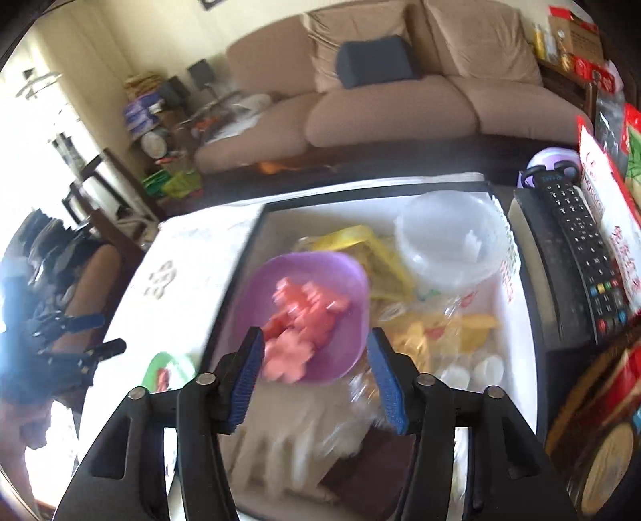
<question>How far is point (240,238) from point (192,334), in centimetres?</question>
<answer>21</answer>
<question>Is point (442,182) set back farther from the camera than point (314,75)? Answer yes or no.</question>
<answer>no</answer>
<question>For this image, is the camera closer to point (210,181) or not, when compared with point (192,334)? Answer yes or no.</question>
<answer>no</answer>
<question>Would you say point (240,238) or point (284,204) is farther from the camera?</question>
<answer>point (240,238)</answer>
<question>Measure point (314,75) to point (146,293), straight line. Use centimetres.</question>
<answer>125</answer>
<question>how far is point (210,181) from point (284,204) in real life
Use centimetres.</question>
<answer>106</answer>
